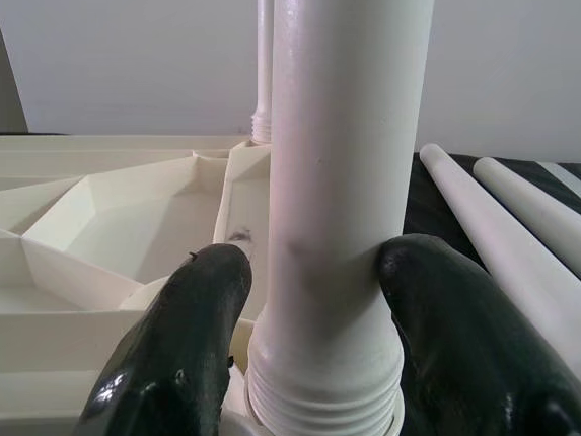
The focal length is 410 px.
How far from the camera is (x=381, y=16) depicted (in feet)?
0.248

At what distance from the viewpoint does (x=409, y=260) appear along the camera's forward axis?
0.270 ft

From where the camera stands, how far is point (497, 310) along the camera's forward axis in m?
0.066

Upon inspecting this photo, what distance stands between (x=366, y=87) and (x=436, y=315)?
4.5 cm

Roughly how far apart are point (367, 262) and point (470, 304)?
1.10 inches

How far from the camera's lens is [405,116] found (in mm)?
85

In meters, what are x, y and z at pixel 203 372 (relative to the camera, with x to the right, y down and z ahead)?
(-0.014, 0.024, 0.064)

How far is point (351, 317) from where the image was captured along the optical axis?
0.097m

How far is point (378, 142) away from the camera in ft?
0.277

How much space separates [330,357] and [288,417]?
0.061ft

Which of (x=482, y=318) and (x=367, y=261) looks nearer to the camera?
(x=482, y=318)

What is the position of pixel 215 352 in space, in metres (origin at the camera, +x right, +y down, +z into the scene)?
(-0.012, 0.022, 0.068)

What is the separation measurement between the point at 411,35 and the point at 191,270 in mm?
62

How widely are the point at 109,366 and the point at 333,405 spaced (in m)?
0.057

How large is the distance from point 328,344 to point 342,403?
0.015 meters

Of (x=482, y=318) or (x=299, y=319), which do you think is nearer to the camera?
(x=482, y=318)

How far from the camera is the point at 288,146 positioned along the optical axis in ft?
0.296

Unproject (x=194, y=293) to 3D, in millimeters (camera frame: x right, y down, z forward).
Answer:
(-17, 14, 73)

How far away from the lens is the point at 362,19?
0.077m

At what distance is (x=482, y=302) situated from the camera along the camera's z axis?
0.068 metres
